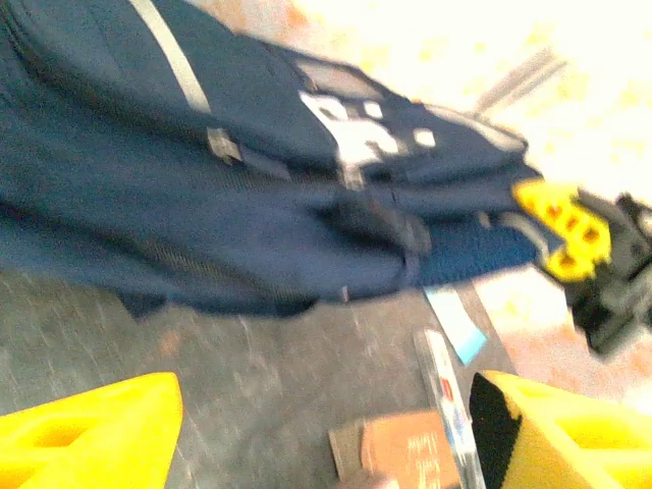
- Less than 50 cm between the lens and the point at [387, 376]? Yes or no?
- yes
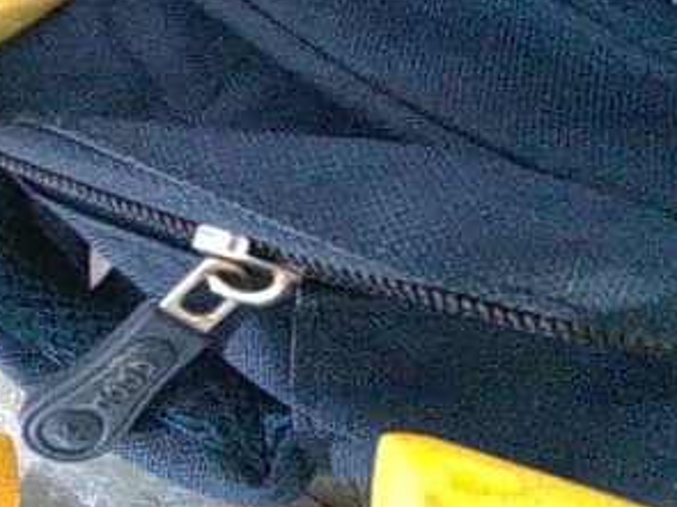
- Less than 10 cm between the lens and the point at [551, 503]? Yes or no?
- yes
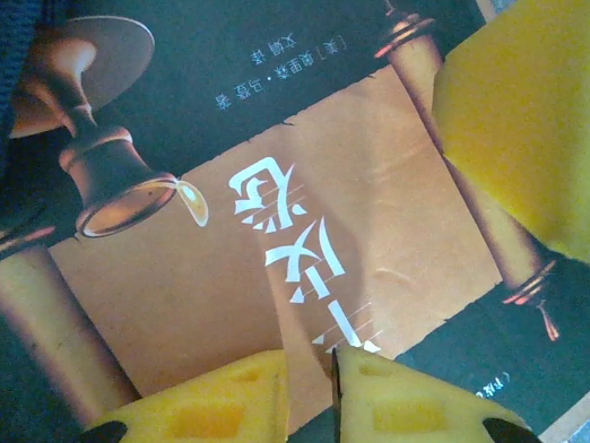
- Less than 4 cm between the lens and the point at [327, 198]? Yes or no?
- no
